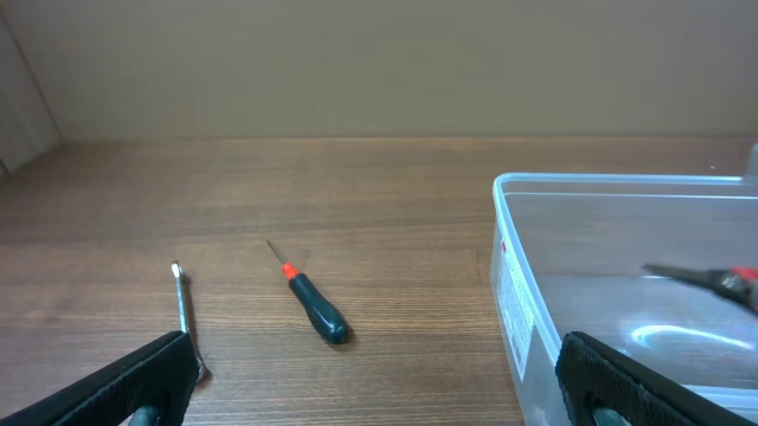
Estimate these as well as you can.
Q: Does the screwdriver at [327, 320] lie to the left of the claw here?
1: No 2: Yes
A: 2: Yes
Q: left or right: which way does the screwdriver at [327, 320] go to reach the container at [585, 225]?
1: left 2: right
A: 2: right
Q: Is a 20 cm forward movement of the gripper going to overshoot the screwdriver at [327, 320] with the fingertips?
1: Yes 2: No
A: 1: Yes
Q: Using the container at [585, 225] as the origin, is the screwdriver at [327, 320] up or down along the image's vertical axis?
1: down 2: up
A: 1: down
